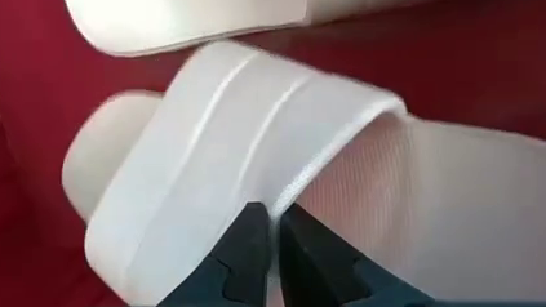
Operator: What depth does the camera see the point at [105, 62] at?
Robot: The depth is 250 mm.
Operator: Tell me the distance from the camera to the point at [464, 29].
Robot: The camera is 212 mm from the point at [464, 29].
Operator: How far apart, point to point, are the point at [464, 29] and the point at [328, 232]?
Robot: 167 mm
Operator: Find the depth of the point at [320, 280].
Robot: About 68 mm.
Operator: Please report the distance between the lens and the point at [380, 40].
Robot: The camera is 220 mm from the point at [380, 40].
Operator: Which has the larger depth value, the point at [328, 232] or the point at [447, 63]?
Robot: That's the point at [447, 63].
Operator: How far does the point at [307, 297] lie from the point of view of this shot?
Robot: 74 mm.
